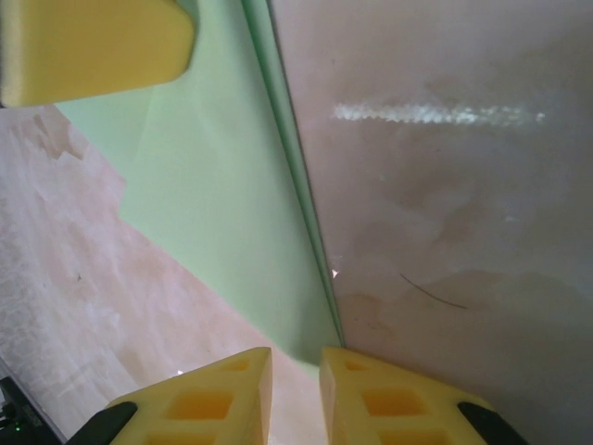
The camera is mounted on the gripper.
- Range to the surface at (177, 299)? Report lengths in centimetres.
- 13cm
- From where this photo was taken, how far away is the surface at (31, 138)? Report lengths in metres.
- 0.18m
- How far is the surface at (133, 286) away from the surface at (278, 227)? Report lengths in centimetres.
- 9cm
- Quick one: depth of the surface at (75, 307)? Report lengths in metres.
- 0.21m
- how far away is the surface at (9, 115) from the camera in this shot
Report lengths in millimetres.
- 187mm
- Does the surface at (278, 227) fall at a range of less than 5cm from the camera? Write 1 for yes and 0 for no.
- 0
